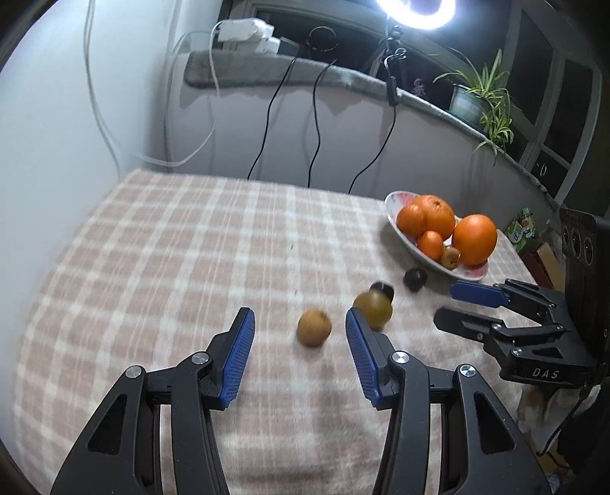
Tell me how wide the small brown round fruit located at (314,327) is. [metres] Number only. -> 0.024
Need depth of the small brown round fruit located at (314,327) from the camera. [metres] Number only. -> 0.157
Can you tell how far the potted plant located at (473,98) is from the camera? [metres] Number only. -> 0.409
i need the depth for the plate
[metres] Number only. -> 0.316
